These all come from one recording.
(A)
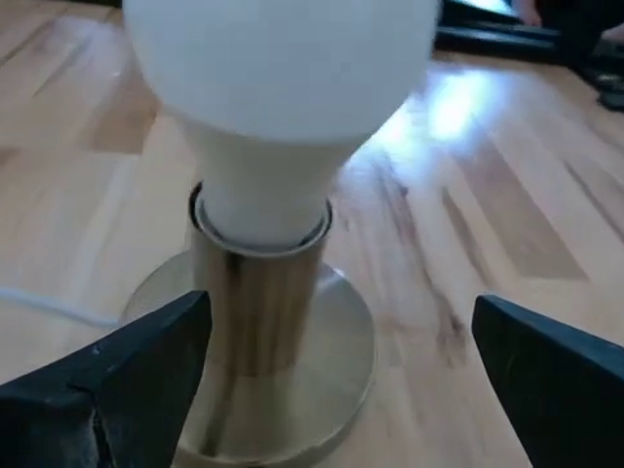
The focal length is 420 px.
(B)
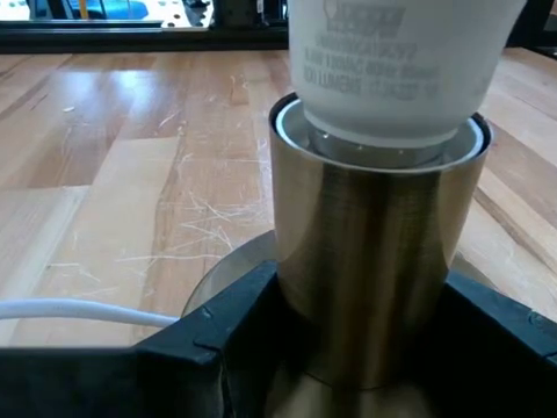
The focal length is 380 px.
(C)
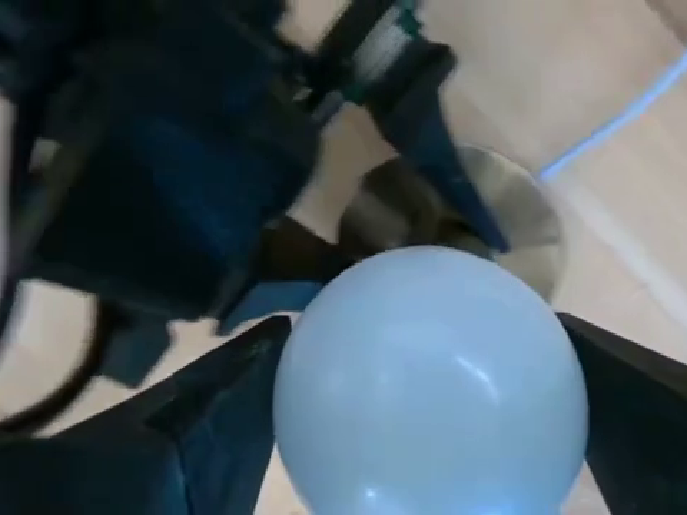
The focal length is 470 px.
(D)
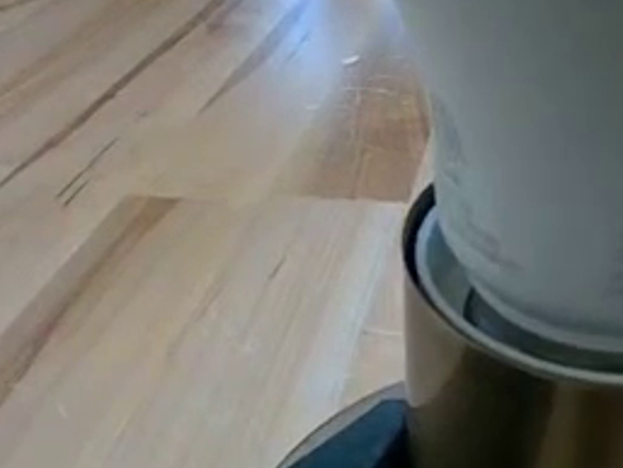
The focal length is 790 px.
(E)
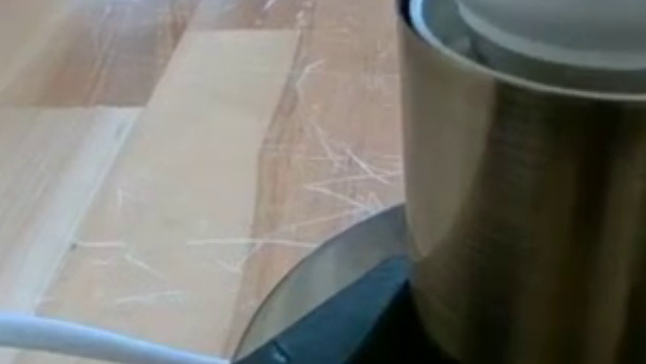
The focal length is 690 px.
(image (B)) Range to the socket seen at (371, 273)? 2.8 inches
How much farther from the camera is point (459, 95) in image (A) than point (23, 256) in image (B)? 11.3 inches
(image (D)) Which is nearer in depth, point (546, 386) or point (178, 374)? Point (546, 386)
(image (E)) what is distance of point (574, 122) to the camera 2.2 inches
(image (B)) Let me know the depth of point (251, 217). 7.3 inches
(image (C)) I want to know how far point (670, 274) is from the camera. 7.7 inches
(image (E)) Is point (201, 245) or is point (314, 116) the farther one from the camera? Point (314, 116)
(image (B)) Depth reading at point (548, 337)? 2.3 inches
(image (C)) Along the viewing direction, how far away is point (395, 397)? 3.0 inches
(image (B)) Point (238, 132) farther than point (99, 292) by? 5.0 inches
